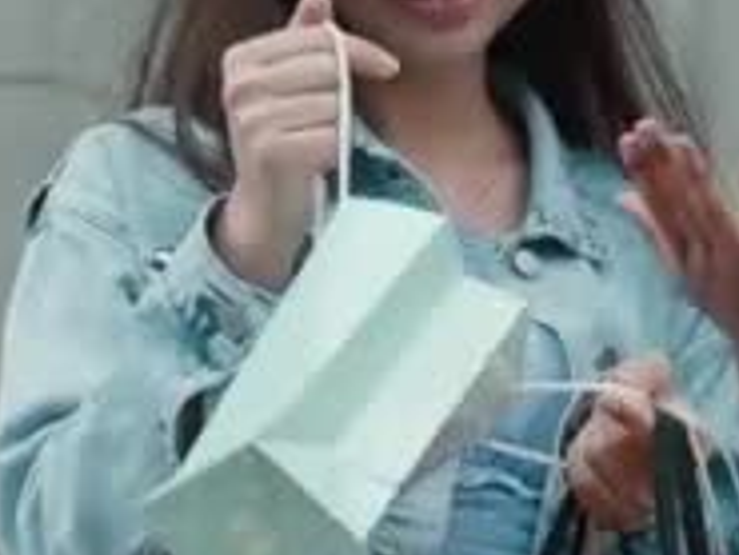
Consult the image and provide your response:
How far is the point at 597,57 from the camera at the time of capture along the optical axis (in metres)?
2.96

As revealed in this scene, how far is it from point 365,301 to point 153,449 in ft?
0.77

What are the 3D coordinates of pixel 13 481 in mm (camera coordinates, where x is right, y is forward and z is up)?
(-270, 2502, -155)

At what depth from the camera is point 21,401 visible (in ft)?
8.17

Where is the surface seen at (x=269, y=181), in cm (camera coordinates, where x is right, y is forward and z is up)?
(-7, 241, 7)

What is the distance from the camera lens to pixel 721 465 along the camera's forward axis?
266cm

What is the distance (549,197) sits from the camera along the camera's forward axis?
9.17ft

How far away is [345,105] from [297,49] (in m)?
0.06

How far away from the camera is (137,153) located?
264 centimetres

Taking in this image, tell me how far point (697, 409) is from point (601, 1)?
45 centimetres

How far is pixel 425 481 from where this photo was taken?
259cm

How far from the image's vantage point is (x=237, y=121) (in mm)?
2431

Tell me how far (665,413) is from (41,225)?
52 centimetres

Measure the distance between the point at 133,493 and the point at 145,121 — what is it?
16.1 inches

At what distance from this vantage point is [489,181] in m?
2.83

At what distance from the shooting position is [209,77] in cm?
270

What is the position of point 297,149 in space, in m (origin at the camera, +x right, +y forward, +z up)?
(-0.05, 2.40, 0.10)

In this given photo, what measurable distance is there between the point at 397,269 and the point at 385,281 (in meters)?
0.01
